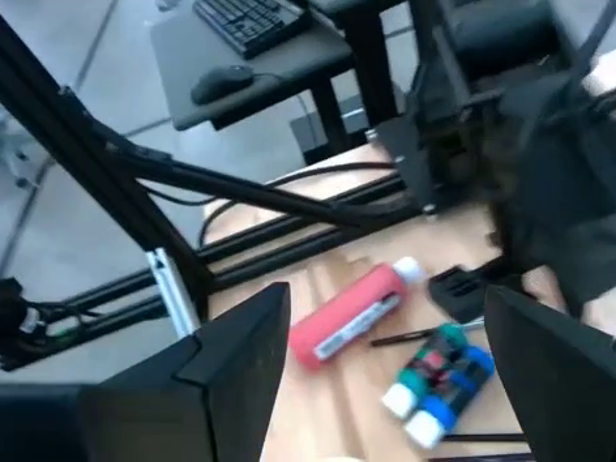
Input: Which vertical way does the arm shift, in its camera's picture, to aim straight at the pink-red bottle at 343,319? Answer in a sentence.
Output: In the camera picture, the jaws need to travel toward the pink-red bottle at 343,319 by going down.
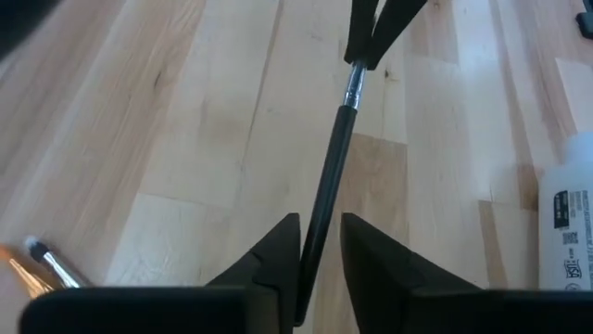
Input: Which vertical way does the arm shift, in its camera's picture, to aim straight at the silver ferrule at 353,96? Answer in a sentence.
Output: In the camera picture, the jaws need to travel toward the silver ferrule at 353,96 by going up.
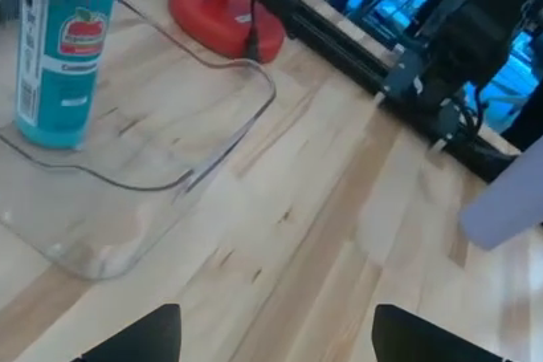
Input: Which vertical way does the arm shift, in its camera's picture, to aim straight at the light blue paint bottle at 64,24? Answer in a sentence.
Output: In the camera picture, the jaws need to travel toward the light blue paint bottle at 64,24 by going up.
